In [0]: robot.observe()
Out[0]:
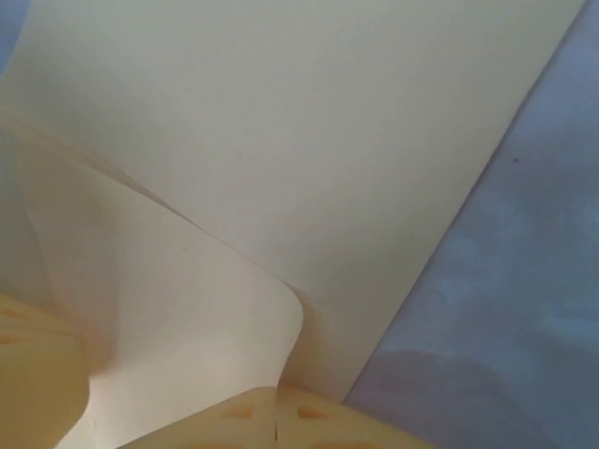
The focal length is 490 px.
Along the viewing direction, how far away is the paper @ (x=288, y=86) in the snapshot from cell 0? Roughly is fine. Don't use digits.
Eight centimetres
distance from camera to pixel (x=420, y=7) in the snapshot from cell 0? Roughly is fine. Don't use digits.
Seven centimetres
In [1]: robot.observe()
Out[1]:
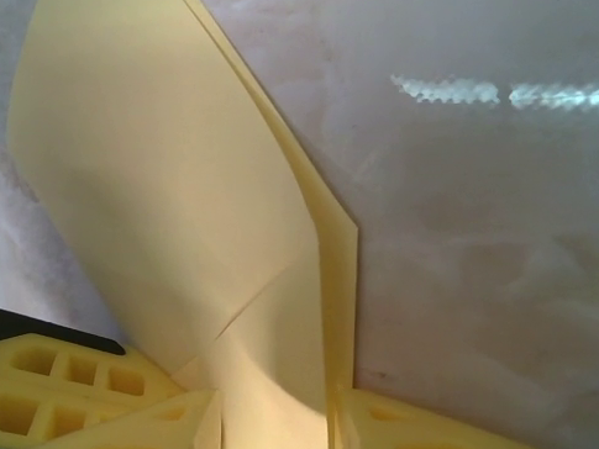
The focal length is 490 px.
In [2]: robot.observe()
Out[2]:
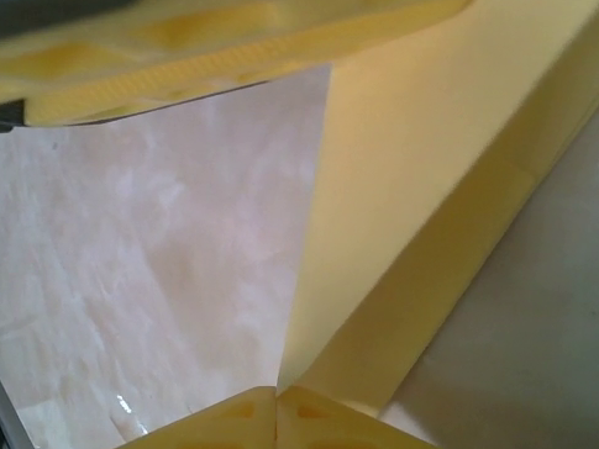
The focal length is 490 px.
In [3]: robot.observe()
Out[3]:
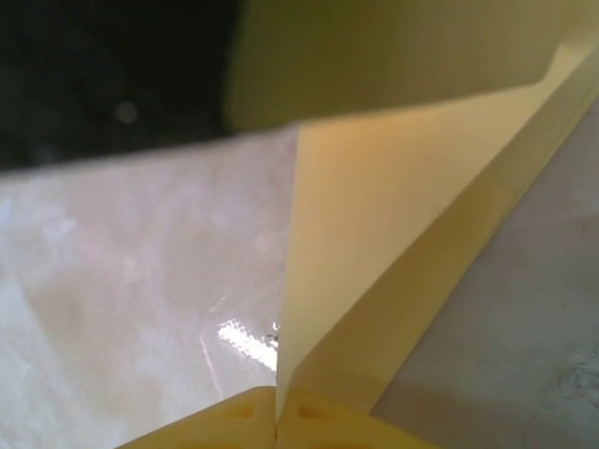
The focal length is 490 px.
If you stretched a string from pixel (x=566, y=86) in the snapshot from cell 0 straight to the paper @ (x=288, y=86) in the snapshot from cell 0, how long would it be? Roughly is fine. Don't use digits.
Four centimetres
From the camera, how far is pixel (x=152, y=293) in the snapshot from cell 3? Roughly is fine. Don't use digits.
Twelve centimetres
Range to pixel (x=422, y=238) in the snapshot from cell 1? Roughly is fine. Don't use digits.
Seven centimetres
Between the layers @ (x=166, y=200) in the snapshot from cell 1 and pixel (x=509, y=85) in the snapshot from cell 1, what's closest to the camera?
Pixel (x=509, y=85) in the snapshot from cell 1
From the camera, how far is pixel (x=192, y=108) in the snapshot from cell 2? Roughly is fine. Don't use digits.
Fourteen centimetres
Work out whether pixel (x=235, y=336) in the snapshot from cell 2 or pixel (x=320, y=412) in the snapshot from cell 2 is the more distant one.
Pixel (x=235, y=336) in the snapshot from cell 2
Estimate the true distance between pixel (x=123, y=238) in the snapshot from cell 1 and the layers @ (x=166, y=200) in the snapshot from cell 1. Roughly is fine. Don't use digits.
Three centimetres
